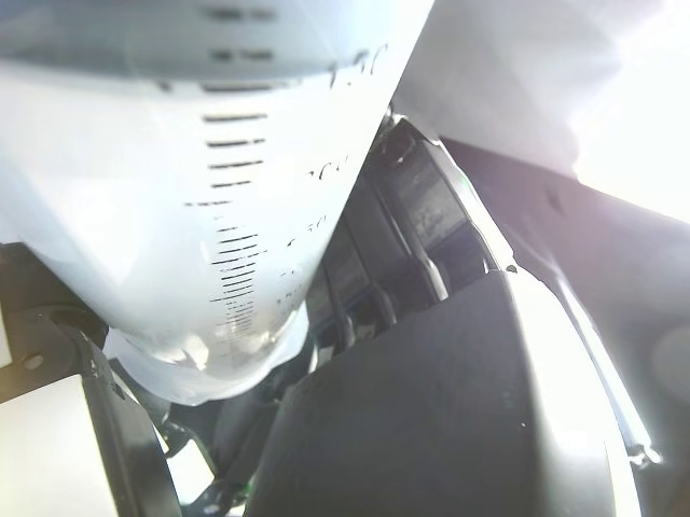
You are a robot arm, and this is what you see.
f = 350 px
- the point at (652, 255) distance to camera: 46 centimetres
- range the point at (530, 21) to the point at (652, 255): 33 centimetres
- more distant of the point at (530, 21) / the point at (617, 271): the point at (617, 271)
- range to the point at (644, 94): 35 centimetres
